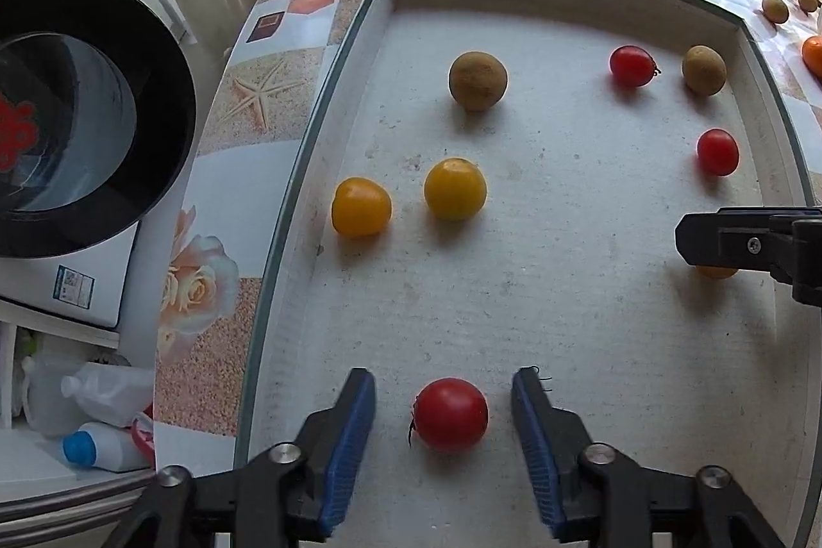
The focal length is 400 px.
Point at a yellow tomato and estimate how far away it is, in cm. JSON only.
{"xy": [362, 207], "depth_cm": 13.1}
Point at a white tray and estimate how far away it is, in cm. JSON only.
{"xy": [679, 369], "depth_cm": 12.8}
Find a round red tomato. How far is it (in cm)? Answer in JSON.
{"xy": [633, 65], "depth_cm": 14.9}
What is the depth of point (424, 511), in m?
0.118
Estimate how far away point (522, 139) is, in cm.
15.4
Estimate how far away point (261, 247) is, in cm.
14.8
